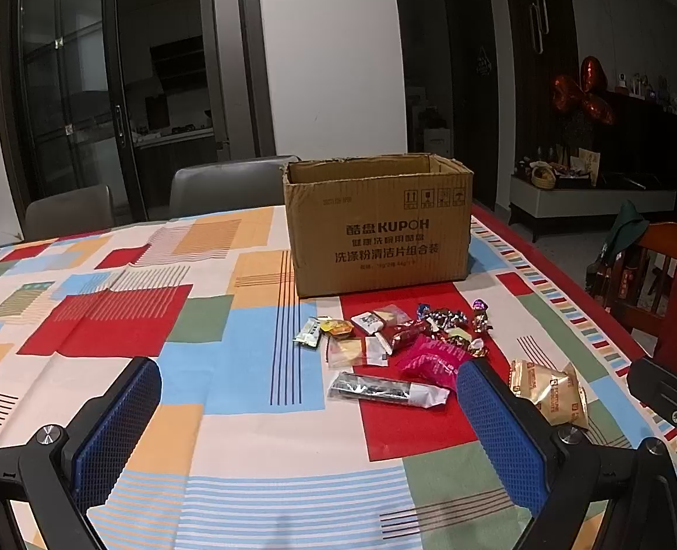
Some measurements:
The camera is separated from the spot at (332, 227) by 0.4m.
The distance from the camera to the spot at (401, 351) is 0.4m.
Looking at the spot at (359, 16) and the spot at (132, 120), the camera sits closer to the spot at (359, 16).
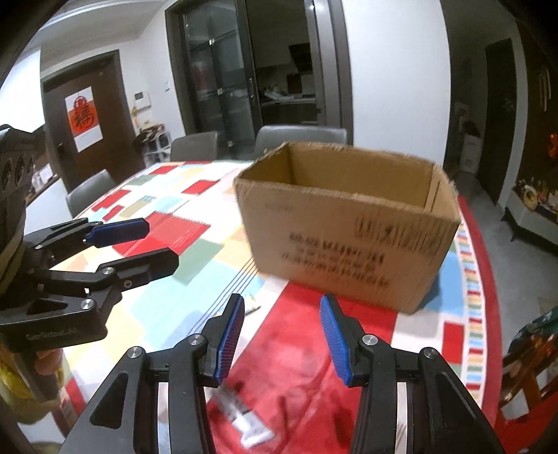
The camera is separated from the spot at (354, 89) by 1.0m.
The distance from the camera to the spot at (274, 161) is 0.3m.
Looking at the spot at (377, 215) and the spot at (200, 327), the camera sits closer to the spot at (377, 215).
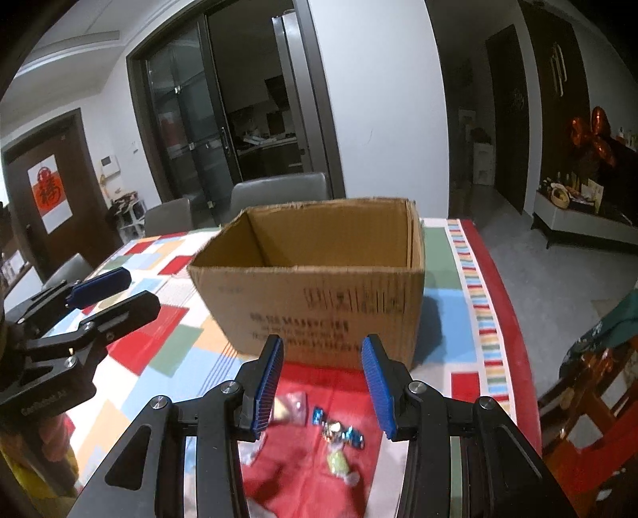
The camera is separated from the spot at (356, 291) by 0.2m.
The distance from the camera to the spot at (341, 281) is 0.2m.
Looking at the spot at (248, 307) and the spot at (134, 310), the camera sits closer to the spot at (134, 310).
